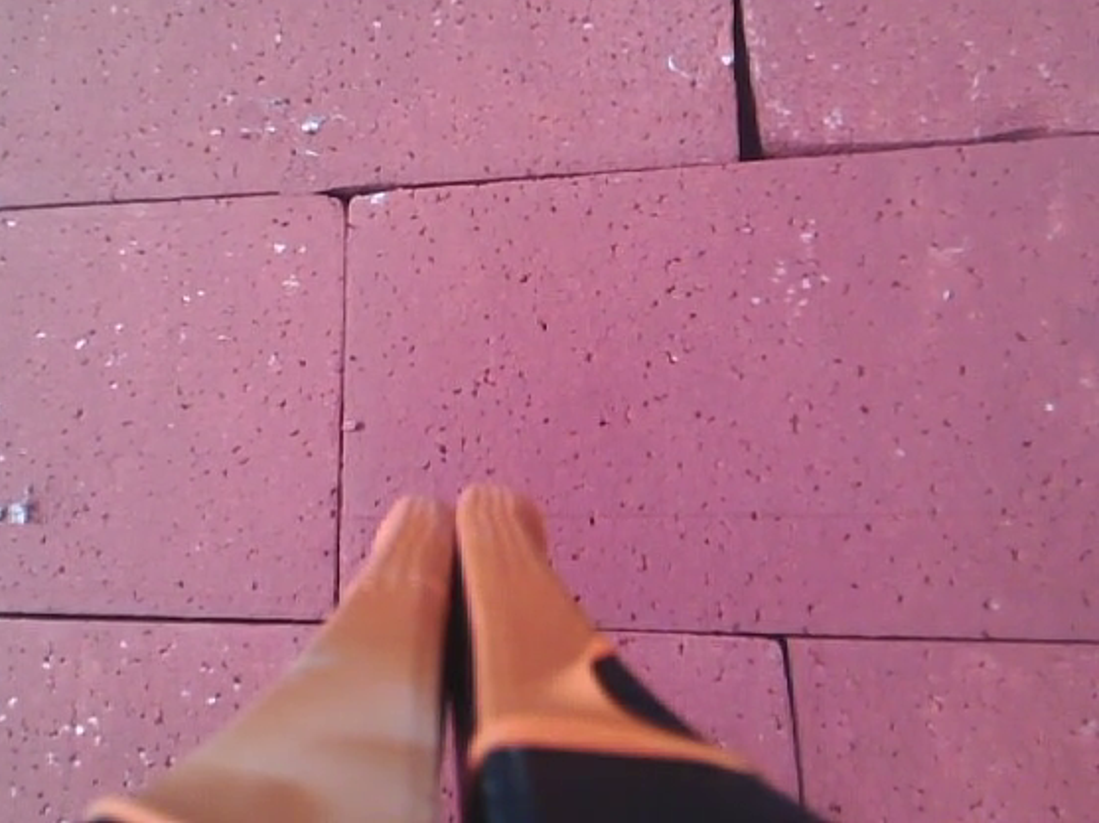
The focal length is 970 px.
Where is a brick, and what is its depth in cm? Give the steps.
Pixel: (109, 377)
Endpoints: (89, 210), (89, 610)
Apparent size = 610 − 210 = 400 px
Real size ≈ 11.8 cm
Distance from the camera = focal length × real size ÷ apparent size = 970 × 11.8 ÷ 400 = 28.6 cm
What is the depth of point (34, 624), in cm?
27.5
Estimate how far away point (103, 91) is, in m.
0.31
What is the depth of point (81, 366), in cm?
29.1
